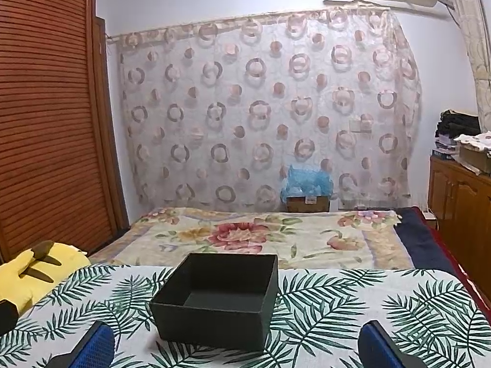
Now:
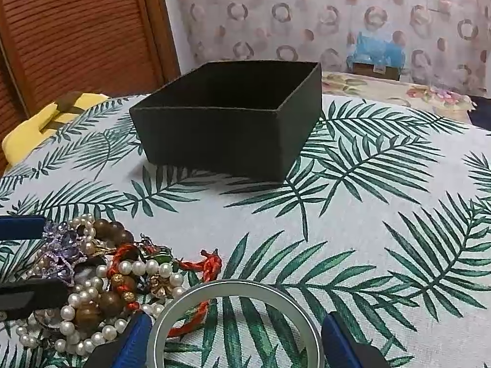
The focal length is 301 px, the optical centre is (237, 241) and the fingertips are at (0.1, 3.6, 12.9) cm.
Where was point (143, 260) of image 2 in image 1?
out of view
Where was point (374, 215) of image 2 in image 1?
[325, 364]
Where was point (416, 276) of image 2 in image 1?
out of view
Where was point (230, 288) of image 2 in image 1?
out of view
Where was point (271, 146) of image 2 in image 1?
[256, 332]
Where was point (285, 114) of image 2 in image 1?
[263, 312]
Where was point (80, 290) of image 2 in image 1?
out of view
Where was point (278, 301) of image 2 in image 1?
out of view
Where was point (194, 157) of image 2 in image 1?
[199, 338]
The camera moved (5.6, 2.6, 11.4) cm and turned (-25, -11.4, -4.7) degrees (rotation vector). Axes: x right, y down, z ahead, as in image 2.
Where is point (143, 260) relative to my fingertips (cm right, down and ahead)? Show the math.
Match in image 1: out of view, so can't triangulate
Depth ≈ 16.0 cm
Right of the camera = (x − centre x) × depth / focal length = (143 − 237) × 16.0 / 301 = -5.0 cm
Down from the camera = (y − centre y) × depth / focal length = (260 − 241) × 16.0 / 301 = 1.0 cm
Offset = (right, down, depth) − fingertips = (-5.0, 1.0, 16.0) − (0.1, 3.6, 12.9) = (-5.1, -2.6, 3.1) cm
Is that point where the fingertips would close? no
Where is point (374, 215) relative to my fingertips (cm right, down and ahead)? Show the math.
Match in image 1: (325, 364)
Lens distortion: too large to triangulate
Depth ≈ 17.6 cm
Right of the camera ≈ 8.7 cm
Down from the camera ≈ -1.6 cm
Offset = (right, down, depth) − fingertips = (8.7, -1.6, 17.6) − (0.1, 3.6, 12.9) = (8.6, -5.2, 4.7) cm
Is that point where the fingertips would close? no
